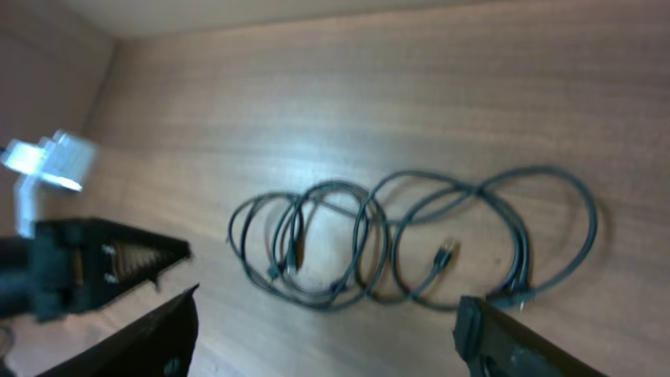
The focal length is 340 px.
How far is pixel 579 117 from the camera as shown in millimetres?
338

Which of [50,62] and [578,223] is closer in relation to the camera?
[578,223]

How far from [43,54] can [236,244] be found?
660 millimetres

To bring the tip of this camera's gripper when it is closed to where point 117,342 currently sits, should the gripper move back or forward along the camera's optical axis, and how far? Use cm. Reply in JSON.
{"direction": "back", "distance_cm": 3.1}

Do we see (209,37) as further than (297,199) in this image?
Yes

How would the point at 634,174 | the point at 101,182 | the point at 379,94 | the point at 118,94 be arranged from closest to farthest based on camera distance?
the point at 634,174 < the point at 379,94 < the point at 101,182 < the point at 118,94

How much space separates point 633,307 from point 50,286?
44.2 centimetres

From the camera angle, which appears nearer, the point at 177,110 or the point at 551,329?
the point at 551,329

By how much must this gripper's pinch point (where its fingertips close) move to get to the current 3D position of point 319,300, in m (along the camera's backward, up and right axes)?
(-0.330, -0.106, -0.014)

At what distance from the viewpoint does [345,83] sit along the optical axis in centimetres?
48.6

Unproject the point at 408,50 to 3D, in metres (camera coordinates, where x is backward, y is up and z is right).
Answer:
(-0.450, 0.182, 0.103)

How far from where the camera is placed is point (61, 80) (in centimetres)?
77.4

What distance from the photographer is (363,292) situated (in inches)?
15.68

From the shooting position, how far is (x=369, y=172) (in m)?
0.435

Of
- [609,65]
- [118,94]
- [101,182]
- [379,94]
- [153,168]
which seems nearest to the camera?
[609,65]

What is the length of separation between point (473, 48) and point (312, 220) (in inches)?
11.57

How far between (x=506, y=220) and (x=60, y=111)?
3.095 feet

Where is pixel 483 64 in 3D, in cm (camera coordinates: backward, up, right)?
(-39.8, 14.5, 17.9)

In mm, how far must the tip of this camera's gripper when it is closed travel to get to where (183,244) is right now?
219

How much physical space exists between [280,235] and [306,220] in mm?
46

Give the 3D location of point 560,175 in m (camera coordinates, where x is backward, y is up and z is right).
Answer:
(-0.334, 0.012, 0.227)

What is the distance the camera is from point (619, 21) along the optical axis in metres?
0.342

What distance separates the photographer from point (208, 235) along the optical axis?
542 mm

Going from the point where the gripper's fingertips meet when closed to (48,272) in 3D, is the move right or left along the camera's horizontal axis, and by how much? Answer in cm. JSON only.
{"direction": "left", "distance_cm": 17.8}

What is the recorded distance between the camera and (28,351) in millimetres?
709

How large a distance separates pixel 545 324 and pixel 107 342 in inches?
14.15

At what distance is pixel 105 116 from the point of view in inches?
31.14
